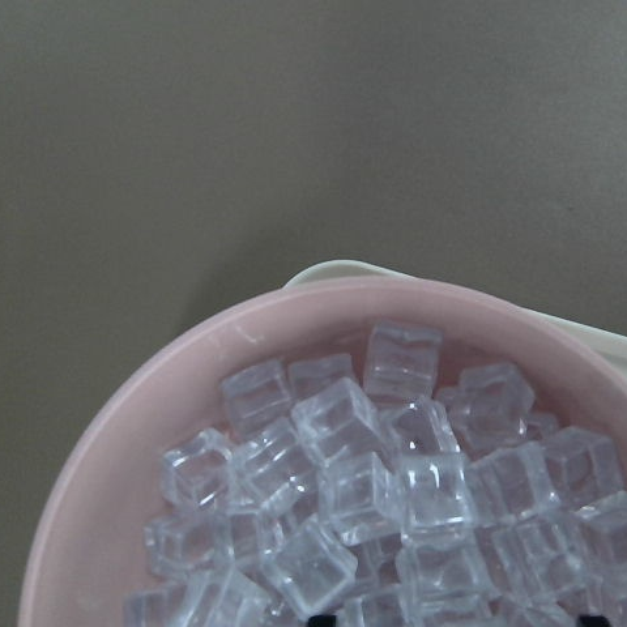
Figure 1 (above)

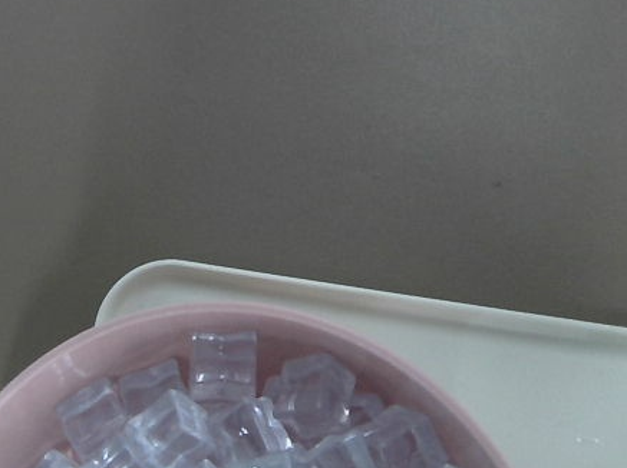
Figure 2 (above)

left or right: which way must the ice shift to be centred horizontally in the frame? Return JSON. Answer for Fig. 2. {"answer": "right"}
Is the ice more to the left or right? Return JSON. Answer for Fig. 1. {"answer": "right"}
